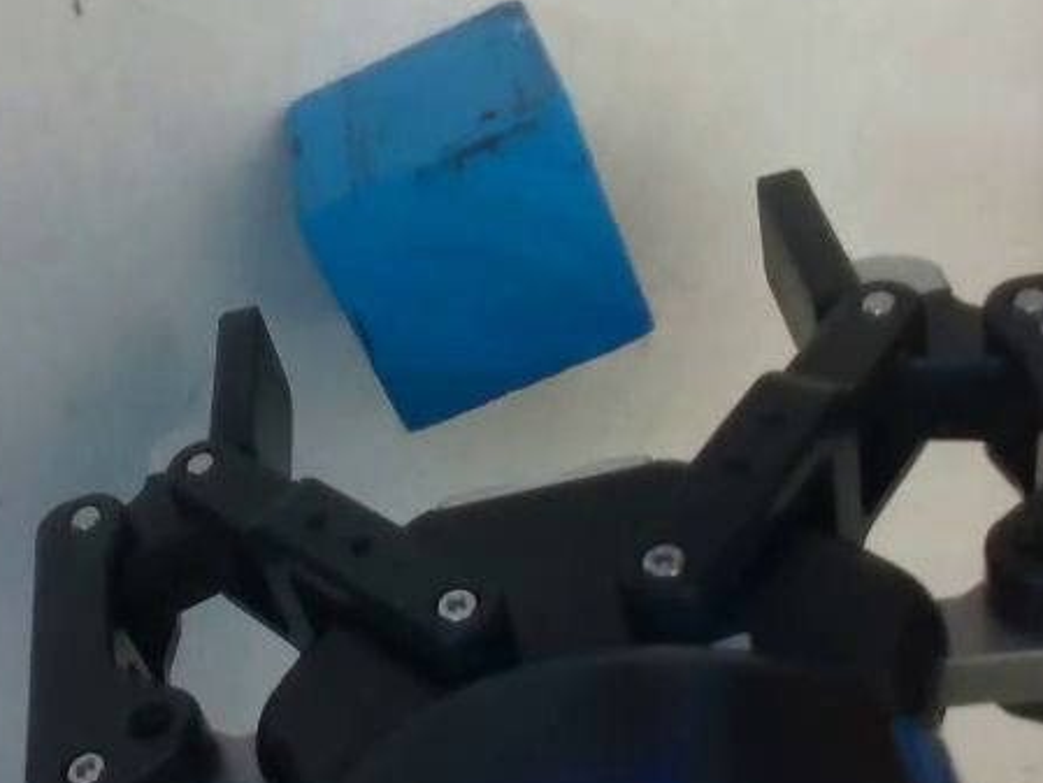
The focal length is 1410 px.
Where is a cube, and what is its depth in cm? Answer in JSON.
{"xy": [472, 212], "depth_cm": 23.3}
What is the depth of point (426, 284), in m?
0.241
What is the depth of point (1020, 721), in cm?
38.7
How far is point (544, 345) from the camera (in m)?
0.248
